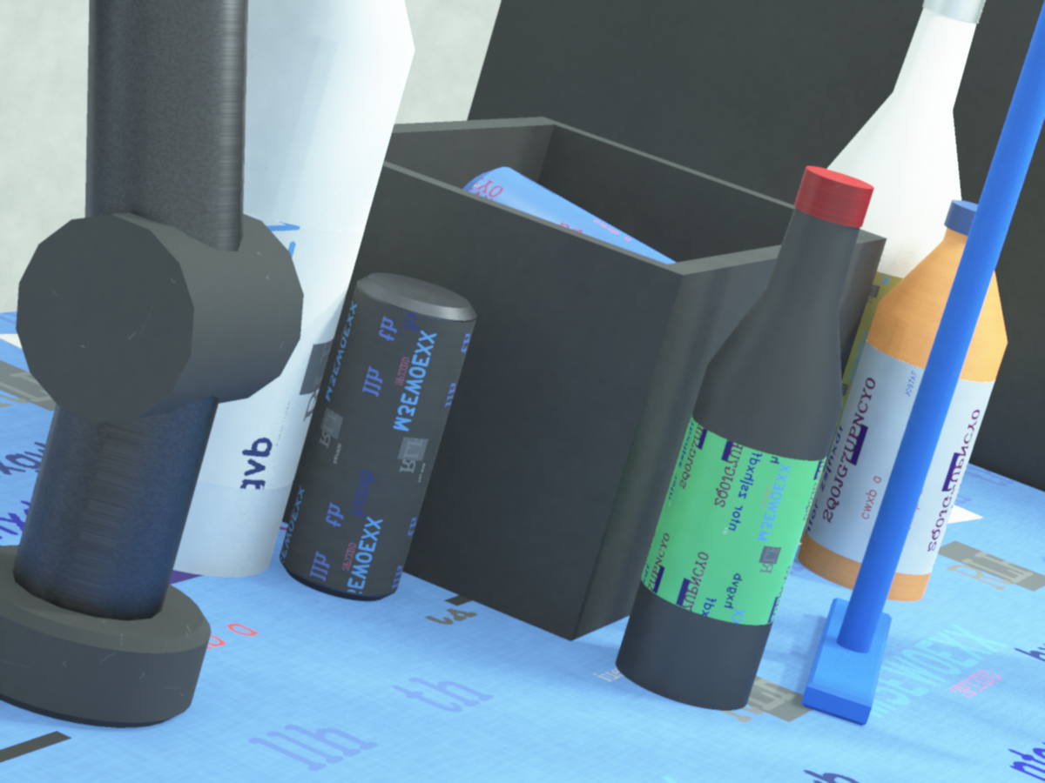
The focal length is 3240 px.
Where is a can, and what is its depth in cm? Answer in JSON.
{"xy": [377, 437], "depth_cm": 136.2}
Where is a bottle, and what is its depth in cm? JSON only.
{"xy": [887, 417], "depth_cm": 162.5}
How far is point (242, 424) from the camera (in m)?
1.343
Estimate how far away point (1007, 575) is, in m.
1.768
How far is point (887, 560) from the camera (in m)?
1.477
